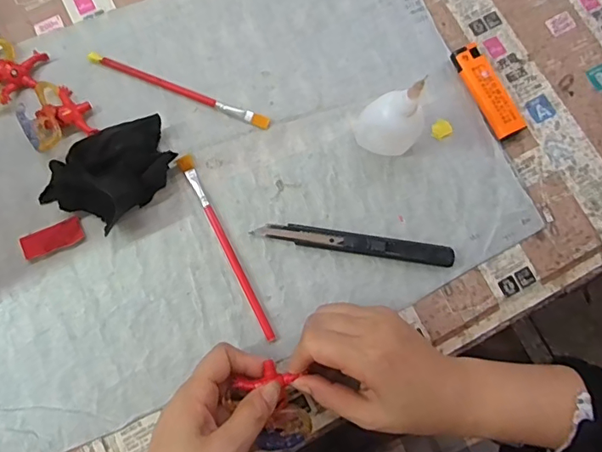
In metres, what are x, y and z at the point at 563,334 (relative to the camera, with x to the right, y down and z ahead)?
(0.537, 0.217, 1.089)

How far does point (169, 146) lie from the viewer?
14.96 inches

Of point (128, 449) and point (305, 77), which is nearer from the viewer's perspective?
point (128, 449)

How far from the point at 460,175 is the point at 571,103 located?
0.366 ft

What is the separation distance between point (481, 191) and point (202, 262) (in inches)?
8.75

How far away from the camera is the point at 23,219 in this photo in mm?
365

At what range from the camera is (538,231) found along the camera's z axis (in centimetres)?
39.4

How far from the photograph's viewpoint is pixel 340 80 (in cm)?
40.1

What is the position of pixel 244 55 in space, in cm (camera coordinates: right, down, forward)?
(-4.7, -14.1, 39.8)

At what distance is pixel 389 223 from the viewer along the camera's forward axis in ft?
1.268

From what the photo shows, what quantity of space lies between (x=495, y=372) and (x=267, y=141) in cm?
22.7

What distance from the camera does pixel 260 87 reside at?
0.395m

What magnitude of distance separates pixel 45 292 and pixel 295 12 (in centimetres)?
29.6

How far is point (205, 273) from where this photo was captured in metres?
0.371

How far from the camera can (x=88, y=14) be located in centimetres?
39.4

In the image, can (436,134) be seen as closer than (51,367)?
No

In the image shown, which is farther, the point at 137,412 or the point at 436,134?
the point at 436,134

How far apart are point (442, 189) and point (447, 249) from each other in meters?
0.049

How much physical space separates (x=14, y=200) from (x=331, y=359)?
0.855 feet

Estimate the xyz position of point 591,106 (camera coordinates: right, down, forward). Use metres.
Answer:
(0.234, -0.098, 0.410)

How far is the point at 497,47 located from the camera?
415mm
